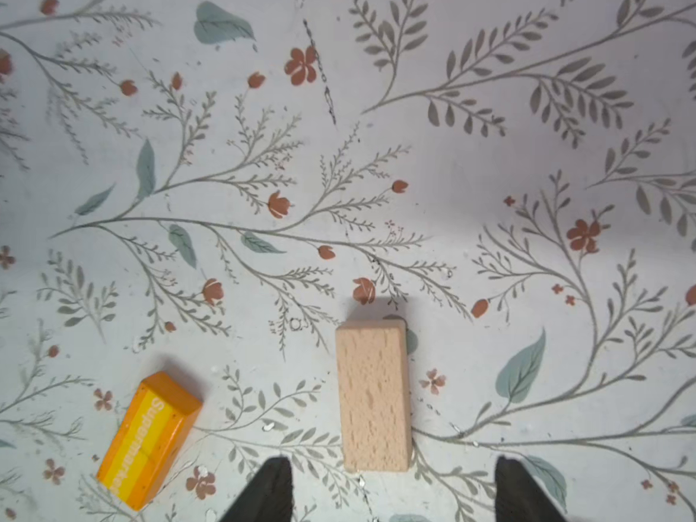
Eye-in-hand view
Should the gripper head right in the camera's view if it wants to get sideways closer to the yellow block at (161, 416)?
No.
To shrink the gap between the plain natural wood block at (371, 342) and the yellow block at (161, 416), which way in the picture should the plain natural wood block at (371, 342) be slid, right or left?
Left.
